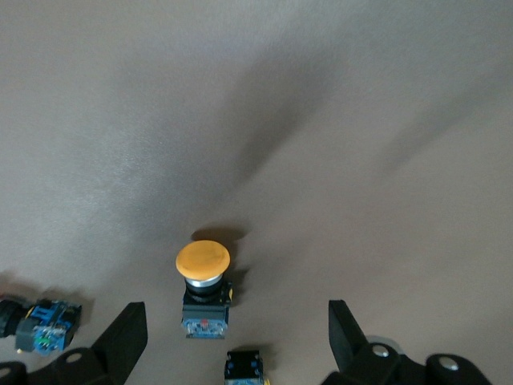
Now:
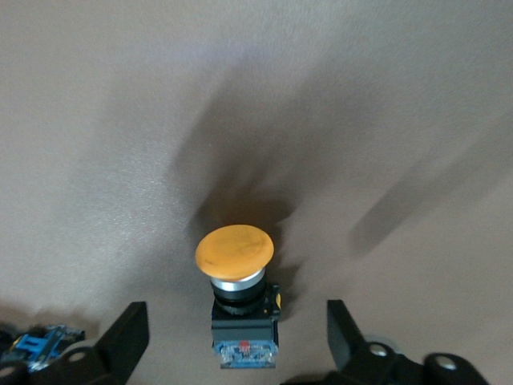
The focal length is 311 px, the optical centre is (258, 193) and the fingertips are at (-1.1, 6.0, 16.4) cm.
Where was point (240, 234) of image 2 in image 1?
[208, 249]
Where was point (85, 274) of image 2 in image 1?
[88, 265]
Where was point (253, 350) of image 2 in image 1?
[210, 326]
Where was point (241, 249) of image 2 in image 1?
[208, 259]
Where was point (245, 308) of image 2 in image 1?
[207, 298]
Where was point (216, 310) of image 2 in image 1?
[187, 298]
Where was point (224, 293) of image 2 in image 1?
[193, 288]
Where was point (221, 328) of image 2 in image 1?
[189, 310]
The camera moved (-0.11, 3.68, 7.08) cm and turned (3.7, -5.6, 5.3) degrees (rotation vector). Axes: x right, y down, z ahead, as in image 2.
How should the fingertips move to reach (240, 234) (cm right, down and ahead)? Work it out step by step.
In image 1: (208, 249)
Lens distortion: small
With the camera's turn undone = (208, 249) rotated by (-3.7, 5.6, -5.3) degrees = (245, 272)
Shift in y = 272 - 234 = 38 px
Pixels from centre = 272 - 193 = 79 px
Depth = (focal length * move down - pixels from centre * move ahead) / shift = (311 * 3.68 - 79 * 7.08) / 38 = (1144.48 - 559.32) / 38 = 585.16 / 38 = 15.4 cm
Right of the camera = (x - centre x) * depth / focal length = (240 - 258) * 15.4 / 311 = -0.9 cm
Down from the camera = (y - centre y) * depth / focal length = (234 - 193) * 15.4 / 311 = 2.0 cm
Offset = (right, down, depth) - fingertips = (-0.9, 2.0, 15.4) - (-1.1, 6.0, 16.4) = (0.2, -4.0, -1.0) cm
Would the fingertips close on that exact spot? no
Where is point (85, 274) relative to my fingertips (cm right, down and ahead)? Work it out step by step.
In image 1: (88, 265)
Lens distortion: small
With the camera's turn undone = (88, 265) rotated by (-3.7, 5.6, -5.3) degrees = (131, 296)
Shift in x = 131 - 85 = 46 px
Pixels from centre = 131 - 258 = -127 px
Depth = (focal length * move right - pixels from centre * move ahead) / shift = (311 * (-0.11) - (-127) * 7.08) / 46 = (-34.21 - (-899.16)) / 46 = 864.95 / 46 = 18.8 cm
Right of the camera = (x - centre x) * depth / focal length = (85 - 258) * 18.8 / 311 = -10.5 cm
Down from the camera = (y - centre y) * depth / focal length = (274 - 193) * 18.8 / 311 = 4.9 cm
Offset = (right, down, depth) - fingertips = (-10.5, 4.9, 18.8) - (-1.1, 6.0, 16.4) = (-9.4, -1.1, 2.4) cm
Would the fingertips close on that exact spot? no
